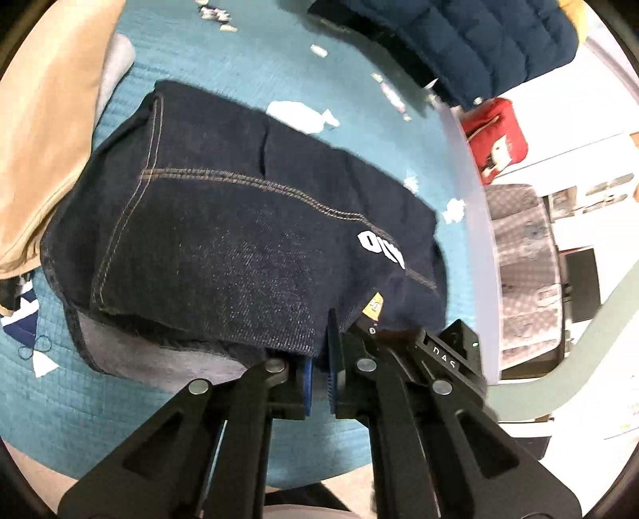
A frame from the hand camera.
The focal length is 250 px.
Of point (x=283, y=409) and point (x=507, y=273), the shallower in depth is point (x=283, y=409).
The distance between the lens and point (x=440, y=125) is 81.8 cm.
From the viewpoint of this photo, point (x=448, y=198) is 66.6 cm away.
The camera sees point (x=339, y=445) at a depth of 27.7 cm.
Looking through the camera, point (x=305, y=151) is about 29.6 cm away.
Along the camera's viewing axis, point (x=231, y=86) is 29.4 cm out.
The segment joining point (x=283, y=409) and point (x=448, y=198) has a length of 76.0 cm.
